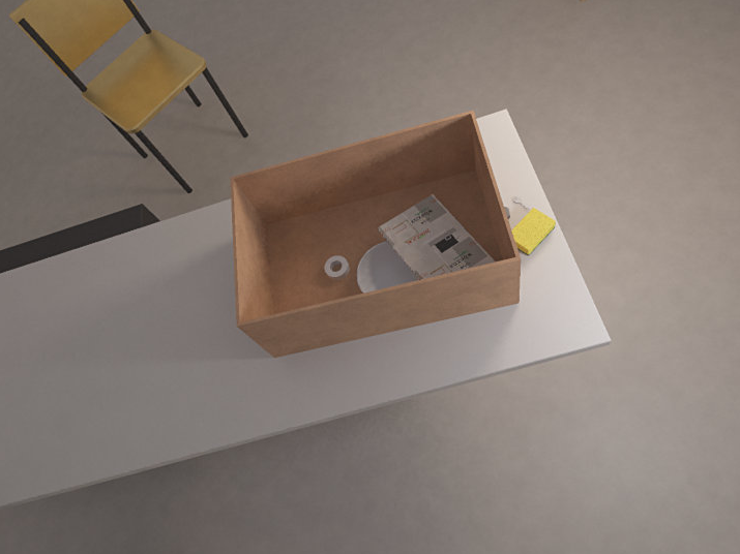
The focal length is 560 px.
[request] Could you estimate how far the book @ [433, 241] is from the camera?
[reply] Roughly 1.36 metres
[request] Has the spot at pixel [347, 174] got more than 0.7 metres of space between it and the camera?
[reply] Yes
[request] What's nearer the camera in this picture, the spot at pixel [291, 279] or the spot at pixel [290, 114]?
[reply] The spot at pixel [291, 279]
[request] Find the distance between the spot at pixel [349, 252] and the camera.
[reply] Roughly 1.46 metres
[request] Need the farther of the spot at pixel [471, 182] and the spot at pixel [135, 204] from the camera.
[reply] The spot at pixel [135, 204]
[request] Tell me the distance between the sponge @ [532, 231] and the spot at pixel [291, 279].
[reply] Roughly 0.61 metres
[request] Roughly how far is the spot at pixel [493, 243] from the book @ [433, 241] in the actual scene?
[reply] Roughly 0.15 metres
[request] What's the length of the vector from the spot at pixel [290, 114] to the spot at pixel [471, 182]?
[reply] Roughly 1.49 metres
